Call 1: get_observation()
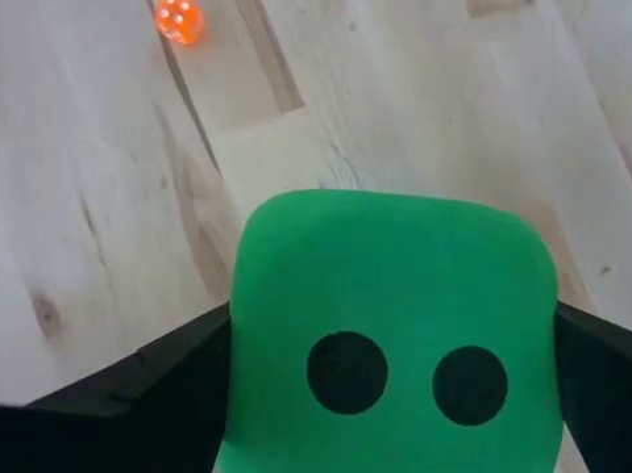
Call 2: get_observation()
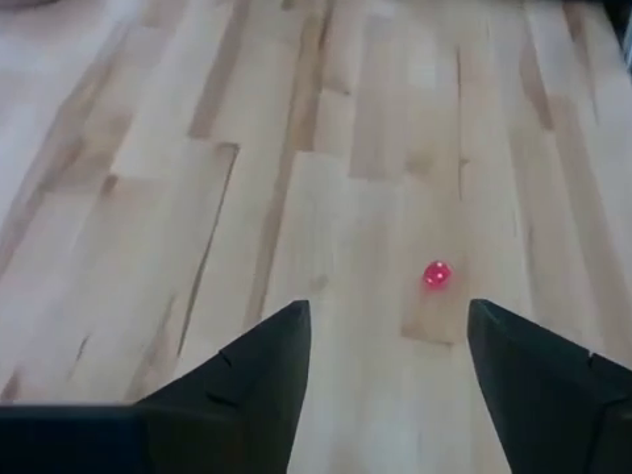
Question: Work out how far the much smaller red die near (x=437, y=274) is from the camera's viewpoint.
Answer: 10.9 in

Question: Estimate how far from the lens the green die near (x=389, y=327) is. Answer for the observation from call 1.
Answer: 3.5 in

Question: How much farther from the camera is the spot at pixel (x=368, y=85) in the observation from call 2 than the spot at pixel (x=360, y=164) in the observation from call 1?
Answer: 7.9 in

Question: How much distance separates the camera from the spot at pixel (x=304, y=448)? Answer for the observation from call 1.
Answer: 3.4 in

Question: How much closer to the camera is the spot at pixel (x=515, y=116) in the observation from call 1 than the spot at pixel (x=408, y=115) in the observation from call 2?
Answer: 7.0 in

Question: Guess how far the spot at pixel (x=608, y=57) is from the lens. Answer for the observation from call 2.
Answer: 16.6 in

